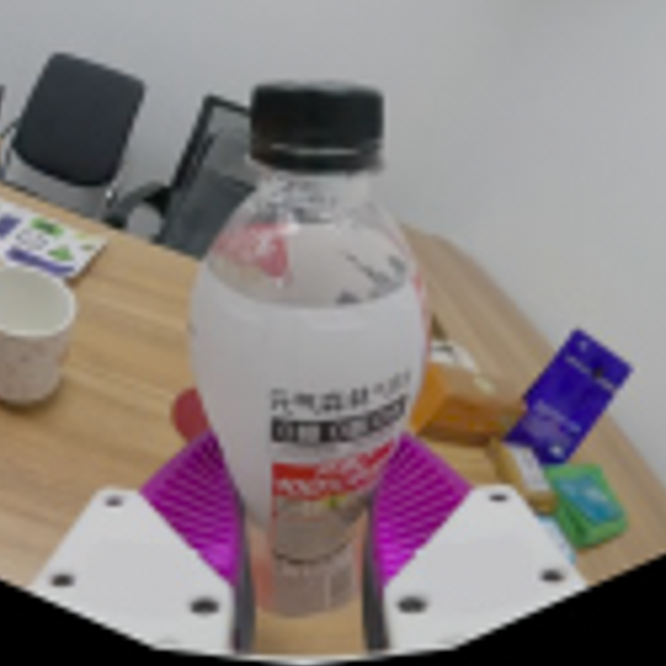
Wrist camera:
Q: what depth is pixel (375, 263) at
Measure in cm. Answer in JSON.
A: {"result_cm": 8.7}
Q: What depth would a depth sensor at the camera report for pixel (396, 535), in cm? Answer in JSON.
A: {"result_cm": 9.8}
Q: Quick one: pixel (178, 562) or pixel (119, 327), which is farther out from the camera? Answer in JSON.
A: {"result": "pixel (119, 327)"}
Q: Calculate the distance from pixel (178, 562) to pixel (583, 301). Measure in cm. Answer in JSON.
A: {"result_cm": 128.5}
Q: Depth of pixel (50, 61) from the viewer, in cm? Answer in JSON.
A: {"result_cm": 108.7}
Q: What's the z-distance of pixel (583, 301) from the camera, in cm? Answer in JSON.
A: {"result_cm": 114.4}
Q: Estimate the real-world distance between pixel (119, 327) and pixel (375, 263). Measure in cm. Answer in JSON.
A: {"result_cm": 44.8}
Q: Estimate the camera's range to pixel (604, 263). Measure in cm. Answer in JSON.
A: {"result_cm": 109.6}
